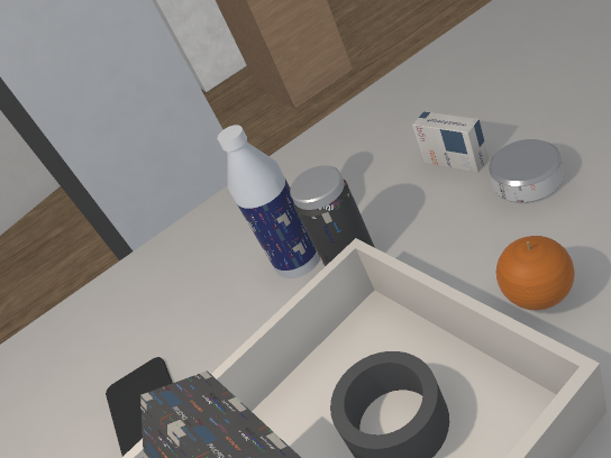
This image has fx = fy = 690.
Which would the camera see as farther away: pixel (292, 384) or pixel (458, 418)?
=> pixel (292, 384)
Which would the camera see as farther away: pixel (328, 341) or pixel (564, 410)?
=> pixel (328, 341)
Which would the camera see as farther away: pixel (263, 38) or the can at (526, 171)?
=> pixel (263, 38)
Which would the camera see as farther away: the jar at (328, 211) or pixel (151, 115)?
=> pixel (151, 115)
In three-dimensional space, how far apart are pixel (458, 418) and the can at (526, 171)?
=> 31.5cm
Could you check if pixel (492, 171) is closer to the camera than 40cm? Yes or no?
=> no
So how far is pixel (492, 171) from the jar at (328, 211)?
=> 21.8cm
